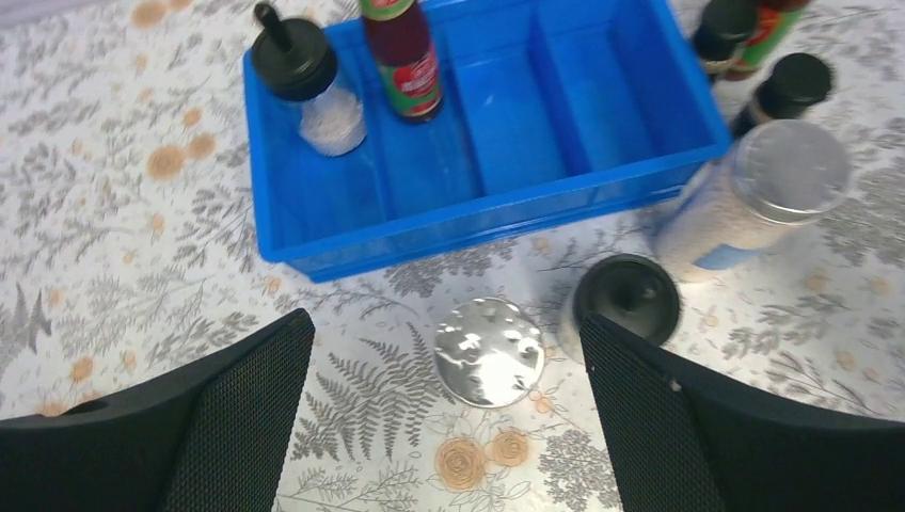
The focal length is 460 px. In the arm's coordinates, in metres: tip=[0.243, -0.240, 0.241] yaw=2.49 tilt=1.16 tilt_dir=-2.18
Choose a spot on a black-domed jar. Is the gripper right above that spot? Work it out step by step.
Black-domed jar: pixel (308, 84)
Where the gripper would land: (466, 345)
Offset right in the image ≈ -0.121 m
Offset up in the image ≈ 0.200 m
Image right, in the arm's axes = (cos(yaw), sin(yaw)) = (cos(2.49), sin(2.49)) = (-0.795, 0.606)
Image up, in the arm's axes = (-sin(yaw), cos(yaw)) = (-0.606, -0.795)
Move = offset right × image right + offset up × image up = -0.121 × (-0.795, 0.606) + 0.200 × (-0.606, -0.795) = (-0.025, -0.232) m
Goal = tip + move = (0.243, -0.240) + (-0.025, -0.232) = (0.218, -0.472) m
Length of the move = √((-0.025)² + (-0.232)²) = 0.233 m
Lined up (within 0.02 m)? 0.233 ≥ 0.02, so no
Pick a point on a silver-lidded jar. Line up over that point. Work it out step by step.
Silver-lidded jar: pixel (490, 350)
Where the gripper would land: (466, 345)
Offset right in the image ≈ 0.012 m
Offset up in the image ≈ -0.003 m
Image right, in the arm's axes = (cos(yaw), sin(yaw)) = (cos(2.49), sin(2.49)) = (-0.795, 0.606)
Image up, in the arm's axes = (-sin(yaw), cos(yaw)) = (-0.606, -0.795)
Move = offset right × image right + offset up × image up = 0.012 × (-0.795, 0.606) + (-0.003) × (-0.606, -0.795) = (-0.008, 0.010) m
Goal = tip + move = (0.243, -0.240) + (-0.008, 0.010) = (0.235, -0.230) m
Length of the move = √((-0.008)² + 0.010²) = 0.013 m
Lined up before the move (within 0.02 m)? 0.013 < 0.02, so yes
